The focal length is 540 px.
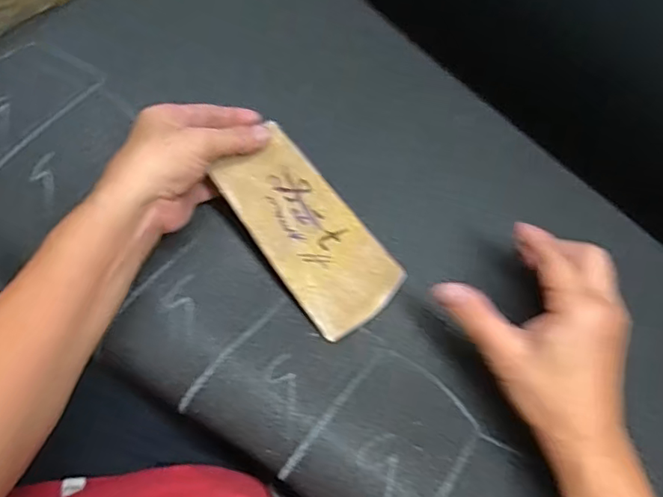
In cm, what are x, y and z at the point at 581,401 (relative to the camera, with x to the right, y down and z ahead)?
(13.2, 8.1, 29.6)

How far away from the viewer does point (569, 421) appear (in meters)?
0.295

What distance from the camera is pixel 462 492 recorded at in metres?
0.330

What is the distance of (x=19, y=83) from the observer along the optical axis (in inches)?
15.71

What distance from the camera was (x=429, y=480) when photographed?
0.328 metres

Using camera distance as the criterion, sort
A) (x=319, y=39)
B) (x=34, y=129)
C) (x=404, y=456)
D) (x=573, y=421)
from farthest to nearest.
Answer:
(x=319, y=39), (x=34, y=129), (x=404, y=456), (x=573, y=421)

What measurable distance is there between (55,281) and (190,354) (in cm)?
9.9

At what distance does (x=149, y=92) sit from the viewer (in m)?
0.414

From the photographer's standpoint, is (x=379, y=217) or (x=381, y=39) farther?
(x=381, y=39)

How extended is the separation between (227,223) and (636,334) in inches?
12.02

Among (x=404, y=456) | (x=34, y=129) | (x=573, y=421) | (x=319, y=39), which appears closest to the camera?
(x=573, y=421)

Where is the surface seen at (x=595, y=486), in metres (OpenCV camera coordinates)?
(0.135, 0.122, 0.288)

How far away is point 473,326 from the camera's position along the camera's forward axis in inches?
12.50

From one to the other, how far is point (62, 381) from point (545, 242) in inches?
11.67

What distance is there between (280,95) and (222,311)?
0.182m

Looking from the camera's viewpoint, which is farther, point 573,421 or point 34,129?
point 34,129

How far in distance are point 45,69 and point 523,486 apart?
450 mm

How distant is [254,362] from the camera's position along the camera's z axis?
1.153 feet

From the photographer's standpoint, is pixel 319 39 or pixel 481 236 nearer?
pixel 481 236

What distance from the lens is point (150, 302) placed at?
361 mm

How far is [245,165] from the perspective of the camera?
36.1 centimetres

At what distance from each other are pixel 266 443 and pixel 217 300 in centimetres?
9.8

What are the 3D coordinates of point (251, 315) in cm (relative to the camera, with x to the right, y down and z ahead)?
(-5.5, 4.5, 36.8)
